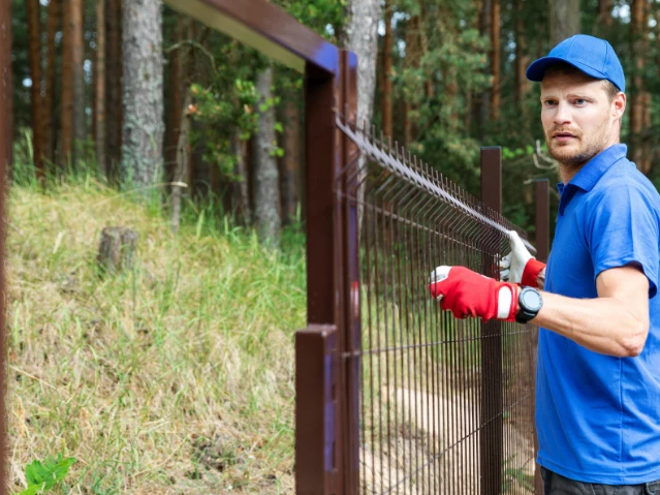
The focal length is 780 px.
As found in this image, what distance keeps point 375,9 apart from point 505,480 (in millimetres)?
6876

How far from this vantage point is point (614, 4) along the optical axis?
67.3 ft

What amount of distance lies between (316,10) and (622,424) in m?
7.22

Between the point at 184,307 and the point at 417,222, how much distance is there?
12.4ft

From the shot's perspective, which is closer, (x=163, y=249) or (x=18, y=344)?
(x=18, y=344)

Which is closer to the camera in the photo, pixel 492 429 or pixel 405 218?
pixel 405 218

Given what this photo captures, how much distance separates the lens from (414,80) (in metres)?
12.9

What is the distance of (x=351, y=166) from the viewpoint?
1689 millimetres

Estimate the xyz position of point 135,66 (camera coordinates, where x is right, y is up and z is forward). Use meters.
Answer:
(-2.20, 2.05, 8.96)

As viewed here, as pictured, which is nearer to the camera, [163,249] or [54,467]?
[54,467]

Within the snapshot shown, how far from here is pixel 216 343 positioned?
17.3 ft

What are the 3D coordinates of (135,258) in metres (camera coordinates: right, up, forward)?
(-1.48, -0.09, 6.05)

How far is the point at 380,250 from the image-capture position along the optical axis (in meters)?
2.25

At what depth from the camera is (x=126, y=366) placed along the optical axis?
4.90m

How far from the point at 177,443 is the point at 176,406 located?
0.31m

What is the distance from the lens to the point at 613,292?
2.03 meters

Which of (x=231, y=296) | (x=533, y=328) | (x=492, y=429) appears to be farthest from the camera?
(x=231, y=296)

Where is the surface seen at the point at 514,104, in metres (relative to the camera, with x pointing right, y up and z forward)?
(4.34, 3.35, 18.22)

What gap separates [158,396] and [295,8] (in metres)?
5.47

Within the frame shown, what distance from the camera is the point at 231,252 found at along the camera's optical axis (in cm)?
689

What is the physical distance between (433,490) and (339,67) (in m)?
1.29

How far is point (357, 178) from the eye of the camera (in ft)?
5.66

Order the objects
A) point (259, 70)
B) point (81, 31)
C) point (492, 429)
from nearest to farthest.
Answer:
point (492, 429)
point (259, 70)
point (81, 31)
